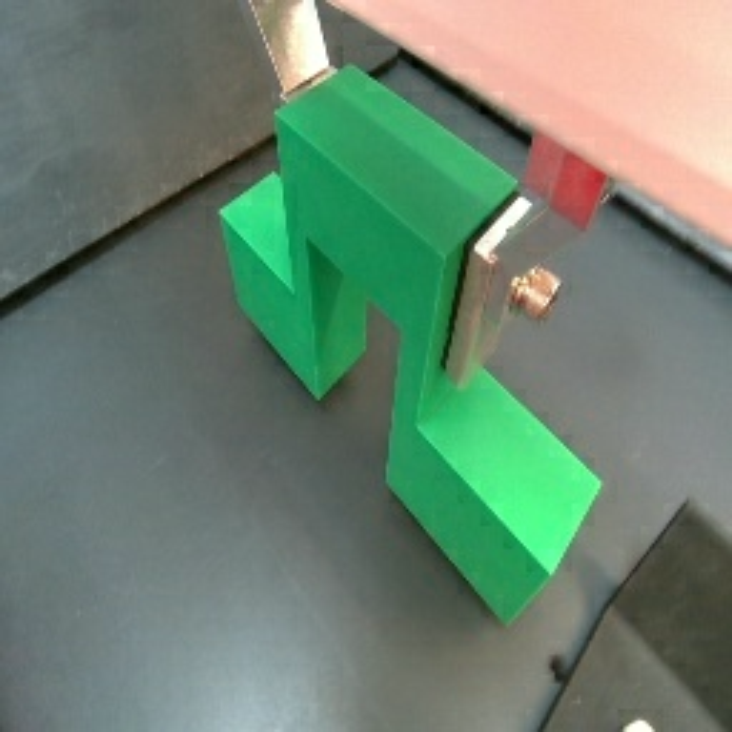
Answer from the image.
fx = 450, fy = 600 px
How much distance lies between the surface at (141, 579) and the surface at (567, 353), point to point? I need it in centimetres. 21.3 cm.
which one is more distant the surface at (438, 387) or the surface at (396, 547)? The surface at (396, 547).
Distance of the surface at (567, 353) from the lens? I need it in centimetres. 23.0 cm.
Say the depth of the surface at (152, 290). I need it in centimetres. 24.4 cm.
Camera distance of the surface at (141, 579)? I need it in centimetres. 17.5 cm.
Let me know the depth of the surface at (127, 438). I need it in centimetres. 20.3 cm.
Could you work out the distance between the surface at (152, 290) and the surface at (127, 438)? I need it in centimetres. 7.0 cm.
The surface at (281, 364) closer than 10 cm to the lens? No.
